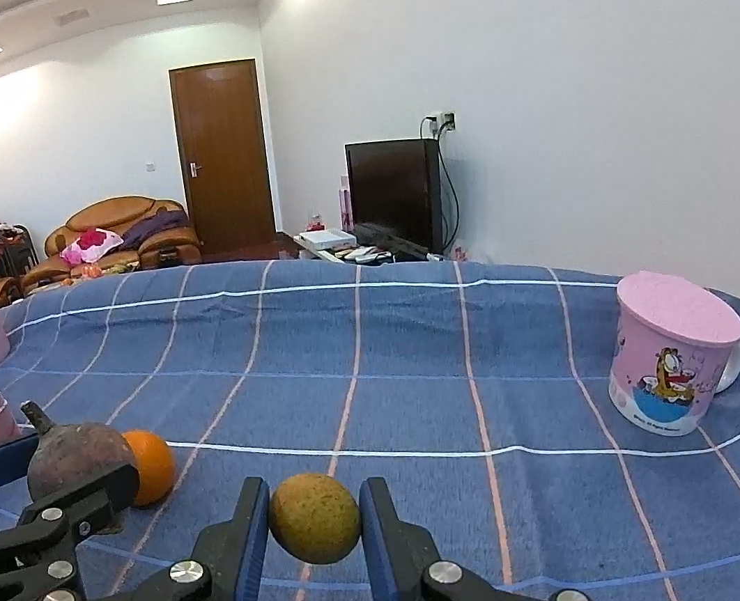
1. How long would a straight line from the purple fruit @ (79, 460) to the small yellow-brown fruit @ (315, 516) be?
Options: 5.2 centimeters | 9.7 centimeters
9.7 centimeters
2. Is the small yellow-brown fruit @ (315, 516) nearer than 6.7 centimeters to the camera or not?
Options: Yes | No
No
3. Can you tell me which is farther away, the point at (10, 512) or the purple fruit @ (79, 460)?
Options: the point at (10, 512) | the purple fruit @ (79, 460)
the point at (10, 512)
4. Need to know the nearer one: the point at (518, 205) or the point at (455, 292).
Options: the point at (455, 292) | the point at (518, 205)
the point at (455, 292)
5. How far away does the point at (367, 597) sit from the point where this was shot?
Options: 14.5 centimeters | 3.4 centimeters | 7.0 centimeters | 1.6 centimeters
14.5 centimeters
